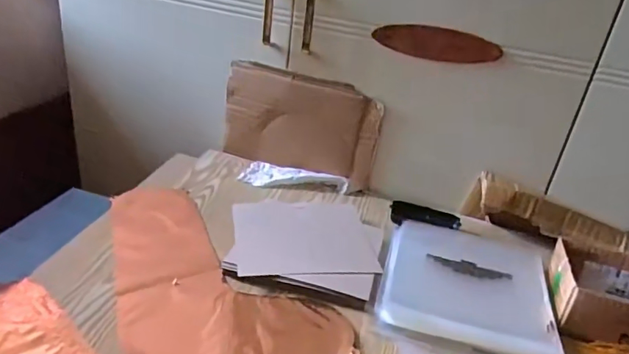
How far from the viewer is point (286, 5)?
2.687 feet

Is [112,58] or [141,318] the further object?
[112,58]

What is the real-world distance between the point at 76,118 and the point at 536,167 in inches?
37.50

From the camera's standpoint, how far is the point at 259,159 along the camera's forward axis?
965 millimetres

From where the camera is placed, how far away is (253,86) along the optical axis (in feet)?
2.831

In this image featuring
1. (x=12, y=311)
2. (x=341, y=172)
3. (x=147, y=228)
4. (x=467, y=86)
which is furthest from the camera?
(x=341, y=172)

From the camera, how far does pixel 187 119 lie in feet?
3.887

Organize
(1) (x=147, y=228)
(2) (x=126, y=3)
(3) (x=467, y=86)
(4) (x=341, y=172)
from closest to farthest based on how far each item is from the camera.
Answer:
(1) (x=147, y=228) < (3) (x=467, y=86) < (4) (x=341, y=172) < (2) (x=126, y=3)

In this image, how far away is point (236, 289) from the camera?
0.630 metres

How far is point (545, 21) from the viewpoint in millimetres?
749

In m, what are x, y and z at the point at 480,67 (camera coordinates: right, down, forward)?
(0.270, -0.179, 0.801)

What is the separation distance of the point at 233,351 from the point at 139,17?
2.622 ft

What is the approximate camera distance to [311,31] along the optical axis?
794 millimetres

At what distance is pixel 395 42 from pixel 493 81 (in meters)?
0.173

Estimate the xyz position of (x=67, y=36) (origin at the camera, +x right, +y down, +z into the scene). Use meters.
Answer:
(-0.513, -0.292, 1.022)

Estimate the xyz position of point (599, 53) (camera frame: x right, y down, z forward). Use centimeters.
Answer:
(42.1, -18.2, 72.9)

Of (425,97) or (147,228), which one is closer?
(147,228)

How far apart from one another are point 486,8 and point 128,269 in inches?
25.69

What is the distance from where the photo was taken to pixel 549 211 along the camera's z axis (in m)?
0.790

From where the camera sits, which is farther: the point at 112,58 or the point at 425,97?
the point at 112,58

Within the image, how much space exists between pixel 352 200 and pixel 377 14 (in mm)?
313

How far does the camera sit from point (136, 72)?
3.660 ft

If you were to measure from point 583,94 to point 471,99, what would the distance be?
166mm
